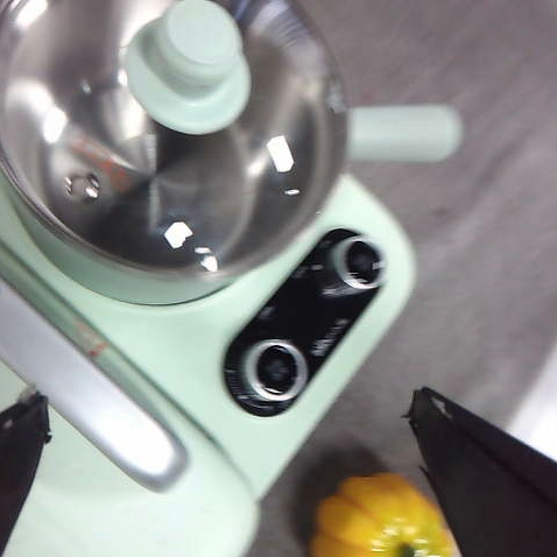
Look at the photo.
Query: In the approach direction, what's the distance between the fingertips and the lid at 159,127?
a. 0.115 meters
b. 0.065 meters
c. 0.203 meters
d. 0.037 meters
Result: a.
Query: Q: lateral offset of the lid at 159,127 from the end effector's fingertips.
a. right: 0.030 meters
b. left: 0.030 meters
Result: b.
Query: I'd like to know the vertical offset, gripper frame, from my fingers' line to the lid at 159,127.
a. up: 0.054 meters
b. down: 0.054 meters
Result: a.
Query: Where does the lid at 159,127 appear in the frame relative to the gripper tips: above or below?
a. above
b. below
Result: a.
